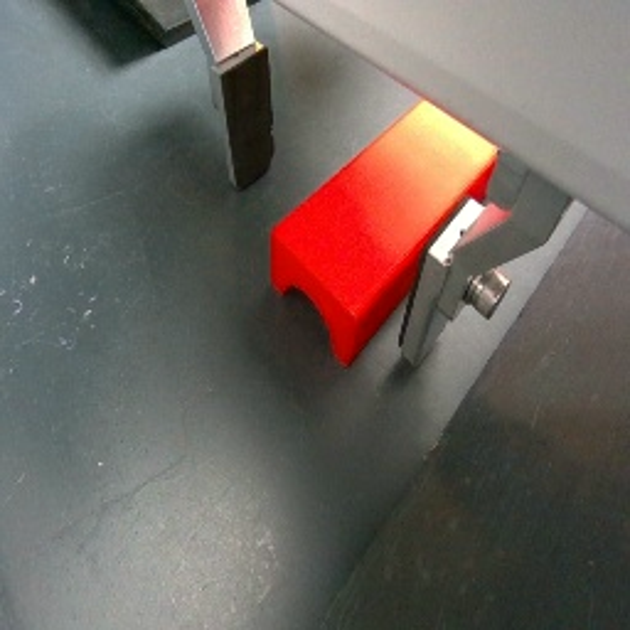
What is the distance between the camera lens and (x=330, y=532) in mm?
108

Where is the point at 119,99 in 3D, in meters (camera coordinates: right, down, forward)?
(-0.093, -0.080, 0.188)

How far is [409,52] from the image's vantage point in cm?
7.4

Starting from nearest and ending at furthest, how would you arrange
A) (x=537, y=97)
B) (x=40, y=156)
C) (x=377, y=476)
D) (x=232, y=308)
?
(x=537, y=97)
(x=377, y=476)
(x=232, y=308)
(x=40, y=156)

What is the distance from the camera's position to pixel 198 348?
0.131m

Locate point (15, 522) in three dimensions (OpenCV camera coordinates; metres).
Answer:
(-0.080, 0.043, 0.104)

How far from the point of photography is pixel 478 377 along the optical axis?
0.423 feet

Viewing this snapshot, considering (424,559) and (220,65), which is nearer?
(424,559)

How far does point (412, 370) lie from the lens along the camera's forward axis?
0.133 meters

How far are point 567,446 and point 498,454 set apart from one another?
0.051 feet

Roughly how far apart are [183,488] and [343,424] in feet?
0.164

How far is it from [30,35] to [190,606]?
0.775ft

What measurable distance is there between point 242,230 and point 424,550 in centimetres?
10.9

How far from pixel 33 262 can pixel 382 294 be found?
0.422 feet

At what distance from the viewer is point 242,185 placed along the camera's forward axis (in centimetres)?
16.4

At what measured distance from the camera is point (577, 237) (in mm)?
152

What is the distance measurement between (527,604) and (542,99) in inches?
2.62

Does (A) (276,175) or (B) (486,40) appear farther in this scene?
(A) (276,175)

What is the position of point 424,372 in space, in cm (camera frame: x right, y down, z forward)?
(4.0, 1.5, 13.2)

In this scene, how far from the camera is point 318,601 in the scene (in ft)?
0.329

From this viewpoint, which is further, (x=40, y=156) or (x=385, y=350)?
(x=40, y=156)

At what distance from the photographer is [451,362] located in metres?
0.135

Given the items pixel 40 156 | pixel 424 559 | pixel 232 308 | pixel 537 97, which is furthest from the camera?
pixel 40 156
